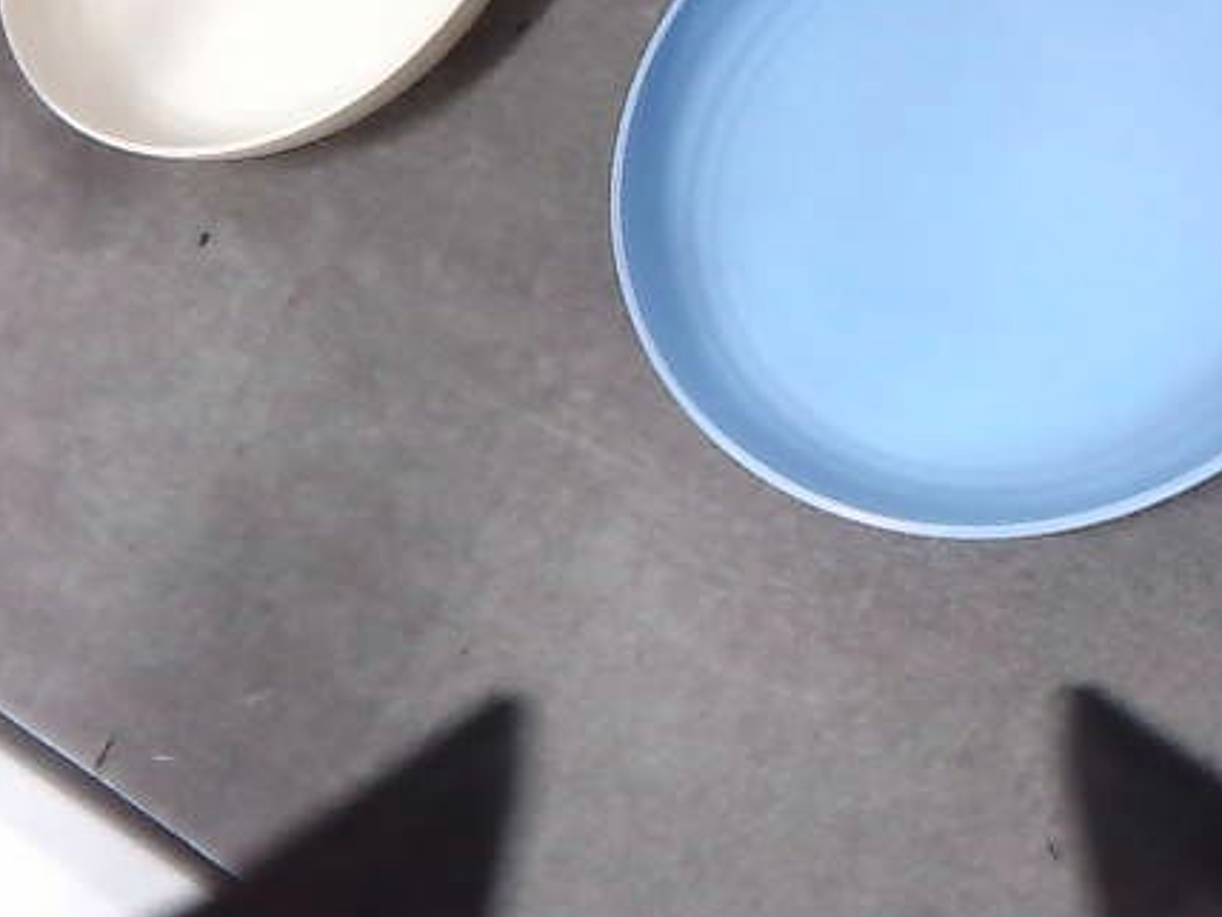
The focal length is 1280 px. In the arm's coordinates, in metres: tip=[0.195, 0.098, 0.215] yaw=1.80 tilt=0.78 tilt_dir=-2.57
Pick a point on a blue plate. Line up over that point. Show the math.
Blue plate: at (1026, 138)
Spot straight below the gripper: (1052, 830)
Gap right in the picture ≈ 0.006 m (as if seen from straight overhead; perspective puts the point's pixel left of the landing spot)
Gap up in the picture ≈ 0.173 m
Picture right, in the arm's axes = (cos(yaw), sin(yaw)) = (cos(1.80), sin(1.80)) = (-0.227, 0.974)
Picture up, in the arm's axes = (-sin(yaw), cos(yaw)) = (-0.974, -0.227)
Move = gap right × picture right + gap up × picture up = 0.006 × (-0.227, 0.974) + 0.173 × (-0.974, -0.227) = (-0.170, -0.033) m
New position = tip + move = (0.195, 0.098) + (-0.170, -0.033) = (0.025, 0.065) m
Distance to move = √((-0.170)² + (-0.033)²) = 0.173 m
Lined up before moving (within 0.02 m)? 0.173 ≥ 0.02, so no
